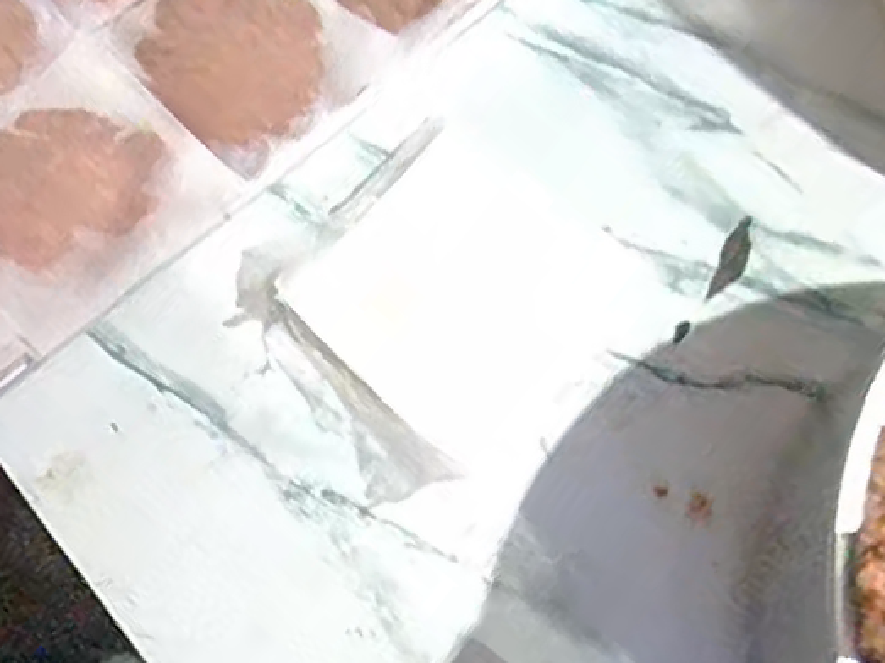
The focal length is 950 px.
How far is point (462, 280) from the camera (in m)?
0.402
